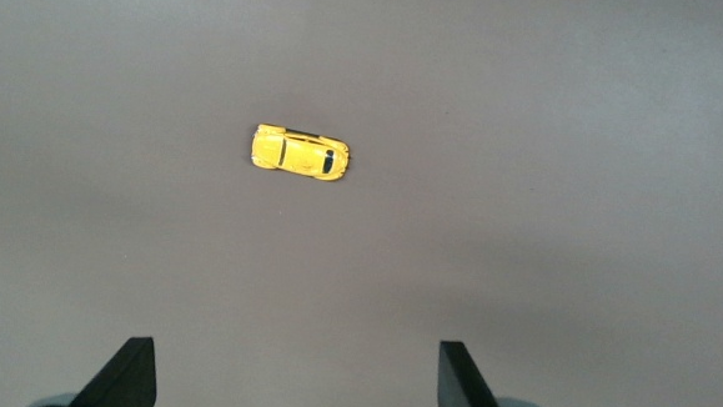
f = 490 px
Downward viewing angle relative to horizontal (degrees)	77
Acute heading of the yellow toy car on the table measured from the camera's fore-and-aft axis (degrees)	78
